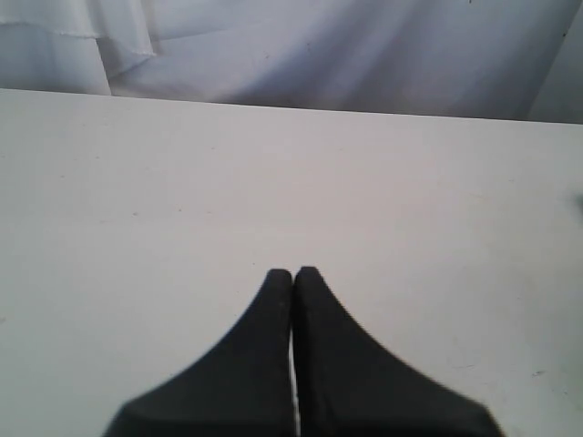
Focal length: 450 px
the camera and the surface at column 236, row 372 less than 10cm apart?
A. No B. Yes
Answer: B.
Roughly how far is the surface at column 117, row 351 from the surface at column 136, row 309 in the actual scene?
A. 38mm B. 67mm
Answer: A.
